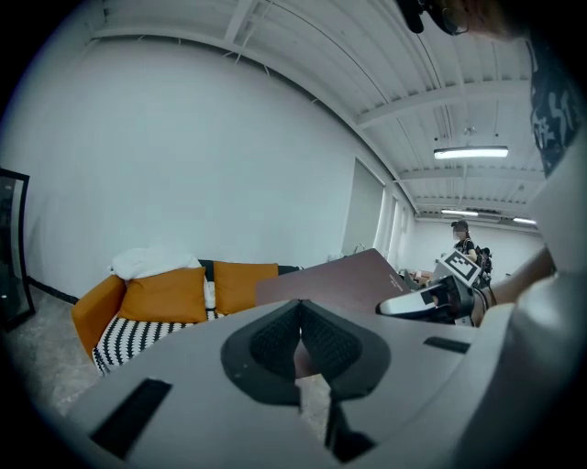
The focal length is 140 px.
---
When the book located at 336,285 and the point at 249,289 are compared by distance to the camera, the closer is the book located at 336,285.
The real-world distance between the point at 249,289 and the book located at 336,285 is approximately 0.93 metres.
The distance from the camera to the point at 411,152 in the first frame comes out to 2.01 metres.
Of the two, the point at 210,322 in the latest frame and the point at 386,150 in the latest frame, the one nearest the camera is the point at 210,322 in the latest frame.
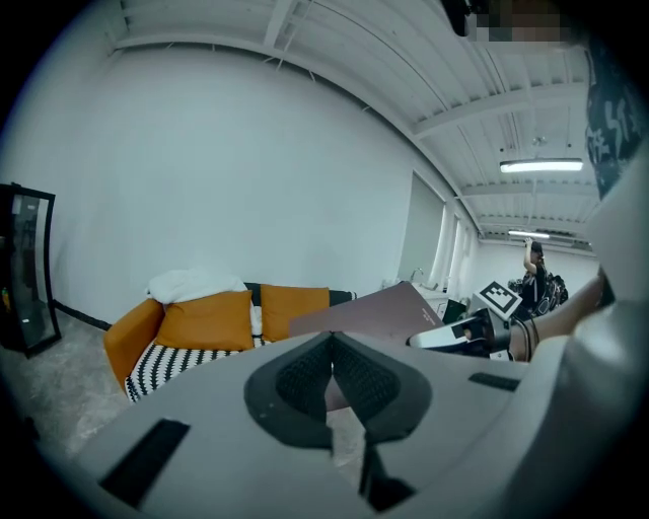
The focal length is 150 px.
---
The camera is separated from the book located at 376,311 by 0.24 metres.
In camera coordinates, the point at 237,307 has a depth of 0.82 metres.
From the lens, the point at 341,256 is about 1.43 metres away.
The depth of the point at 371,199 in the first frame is 2.59 metres.
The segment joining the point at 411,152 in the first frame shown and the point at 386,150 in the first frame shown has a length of 0.51 metres.
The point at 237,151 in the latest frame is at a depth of 0.90 metres.
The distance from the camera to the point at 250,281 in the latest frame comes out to 1.06 metres.
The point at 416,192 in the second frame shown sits 2.10 metres from the camera.
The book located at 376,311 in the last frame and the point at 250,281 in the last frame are 1.04 metres apart.
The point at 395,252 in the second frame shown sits 1.84 metres from the camera.
